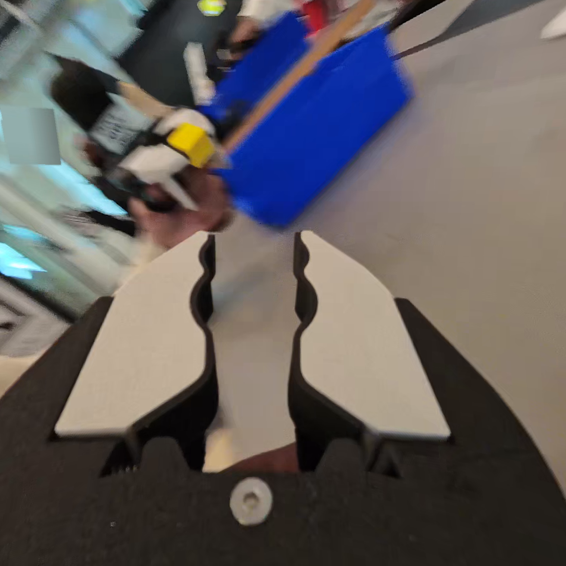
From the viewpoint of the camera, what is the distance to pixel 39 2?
10.656 feet

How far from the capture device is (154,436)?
0.065 meters

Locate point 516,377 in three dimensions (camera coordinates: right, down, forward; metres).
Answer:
(0.112, 0.045, 0.183)

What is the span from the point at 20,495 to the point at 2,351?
732 mm

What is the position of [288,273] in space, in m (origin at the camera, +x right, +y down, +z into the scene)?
(0.004, -0.013, 0.402)

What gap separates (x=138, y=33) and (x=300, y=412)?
431.2cm

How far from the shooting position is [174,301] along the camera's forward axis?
89 mm

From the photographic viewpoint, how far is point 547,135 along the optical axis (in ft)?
0.895

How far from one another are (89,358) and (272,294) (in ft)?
1.067

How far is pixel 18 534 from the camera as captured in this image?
0.157 feet

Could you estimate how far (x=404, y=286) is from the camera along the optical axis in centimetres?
27.0

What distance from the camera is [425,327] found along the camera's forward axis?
88 mm

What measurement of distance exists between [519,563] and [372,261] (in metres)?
0.275

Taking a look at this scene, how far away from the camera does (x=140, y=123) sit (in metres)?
0.341

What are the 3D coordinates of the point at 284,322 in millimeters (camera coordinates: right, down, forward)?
(0, 37, 346)

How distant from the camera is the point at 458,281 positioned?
0.793 ft

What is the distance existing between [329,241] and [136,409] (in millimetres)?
339
